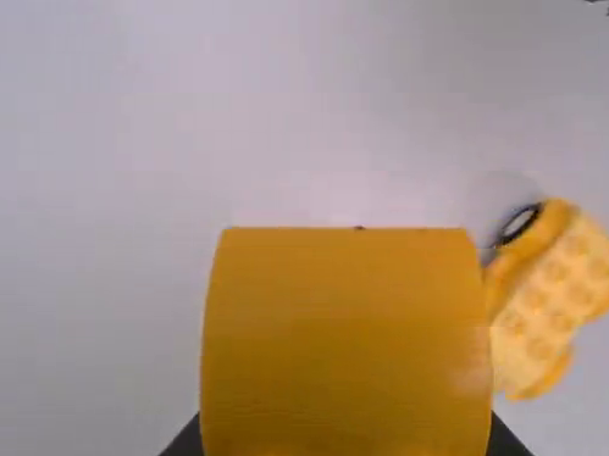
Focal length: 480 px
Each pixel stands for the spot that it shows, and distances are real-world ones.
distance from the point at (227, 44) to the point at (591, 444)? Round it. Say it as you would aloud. Twenty-nine centimetres.
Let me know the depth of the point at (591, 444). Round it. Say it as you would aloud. Twenty-four centimetres.
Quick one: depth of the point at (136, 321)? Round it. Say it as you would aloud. Twenty-four centimetres.
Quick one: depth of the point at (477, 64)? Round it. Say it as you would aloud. Twenty-six centimetres.
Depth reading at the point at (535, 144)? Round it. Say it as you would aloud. Twenty-six centimetres.
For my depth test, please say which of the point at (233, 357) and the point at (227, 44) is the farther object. The point at (227, 44).
